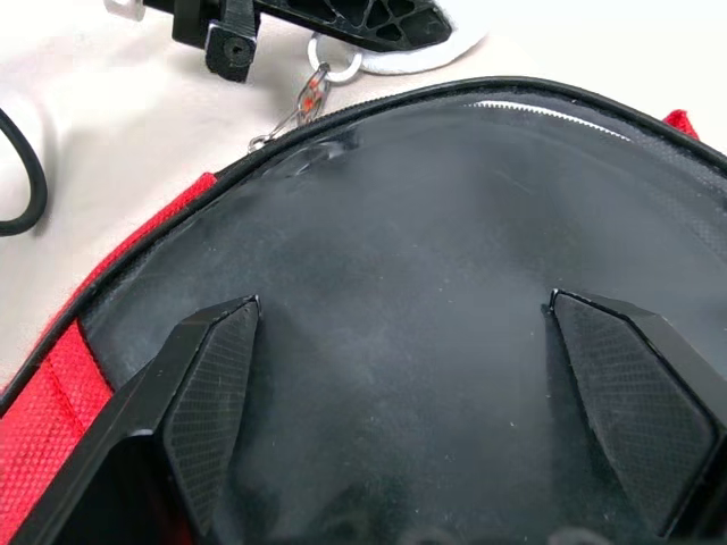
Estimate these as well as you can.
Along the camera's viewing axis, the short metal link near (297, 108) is 17.1 cm out.
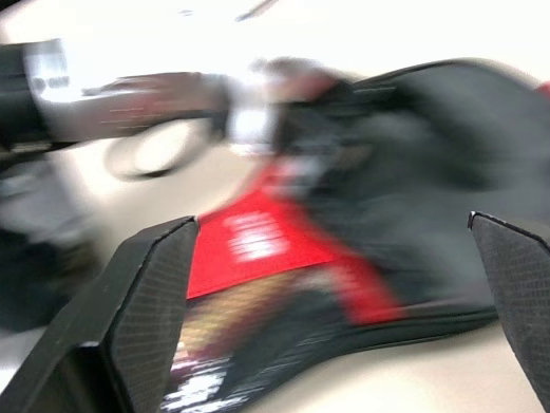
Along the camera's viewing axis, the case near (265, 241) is 24.5 cm out.
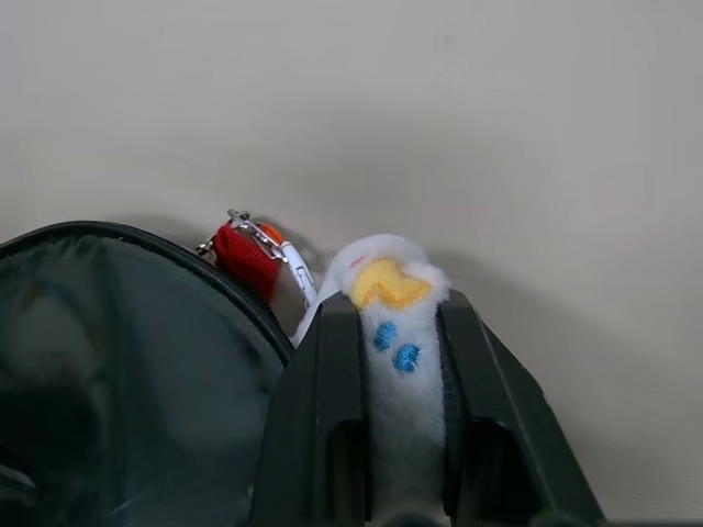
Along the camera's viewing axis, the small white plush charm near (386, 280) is 8.3 cm out.
